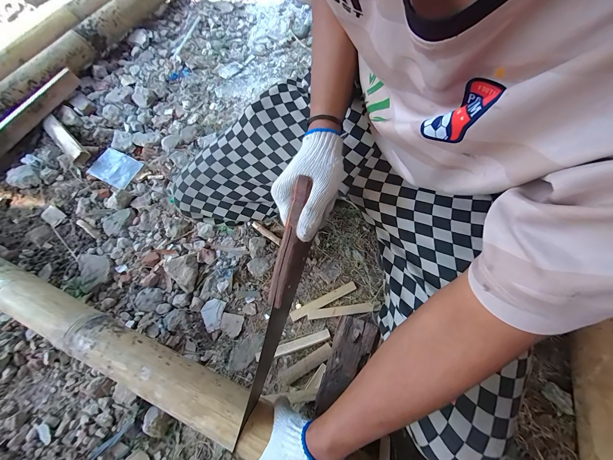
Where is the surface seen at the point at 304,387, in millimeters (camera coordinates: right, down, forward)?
(-4, 328, 540)

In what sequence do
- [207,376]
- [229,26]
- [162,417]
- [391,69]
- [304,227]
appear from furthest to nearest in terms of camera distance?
[229,26] → [162,417] → [207,376] → [304,227] → [391,69]

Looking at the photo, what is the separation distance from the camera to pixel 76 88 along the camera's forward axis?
0.897 metres

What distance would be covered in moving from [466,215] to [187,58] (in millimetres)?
1158

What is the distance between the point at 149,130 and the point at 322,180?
83.2cm

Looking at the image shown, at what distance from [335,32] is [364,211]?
0.240m

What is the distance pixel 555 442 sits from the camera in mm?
462

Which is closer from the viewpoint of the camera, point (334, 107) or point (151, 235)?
point (334, 107)

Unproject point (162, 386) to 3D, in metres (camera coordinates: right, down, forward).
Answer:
(-0.238, 0.259, 0.429)

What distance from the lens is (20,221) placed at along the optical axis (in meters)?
0.722

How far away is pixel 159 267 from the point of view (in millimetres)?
683

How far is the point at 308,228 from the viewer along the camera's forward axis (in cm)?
29.7

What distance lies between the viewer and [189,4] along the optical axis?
119.1 centimetres

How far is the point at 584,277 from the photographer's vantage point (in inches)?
5.92

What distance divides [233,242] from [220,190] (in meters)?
0.240

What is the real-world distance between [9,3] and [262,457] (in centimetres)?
221.7

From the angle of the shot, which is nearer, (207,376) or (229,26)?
(207,376)

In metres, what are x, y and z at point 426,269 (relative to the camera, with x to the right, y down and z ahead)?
(0.162, 0.053, 0.353)

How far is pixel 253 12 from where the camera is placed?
113.6cm

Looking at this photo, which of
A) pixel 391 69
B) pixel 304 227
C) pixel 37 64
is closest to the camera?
pixel 391 69

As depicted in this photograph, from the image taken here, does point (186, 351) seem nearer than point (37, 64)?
Yes

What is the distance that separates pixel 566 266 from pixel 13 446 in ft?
3.023

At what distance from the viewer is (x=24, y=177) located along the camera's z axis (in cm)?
75.0
